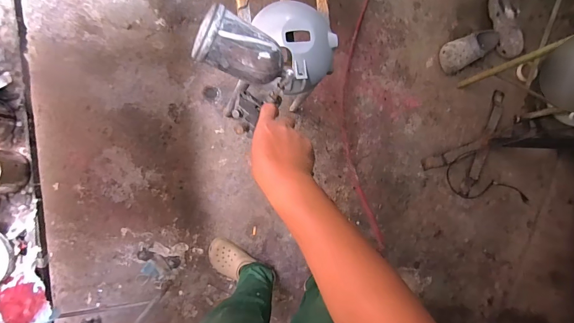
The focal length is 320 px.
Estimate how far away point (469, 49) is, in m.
1.331
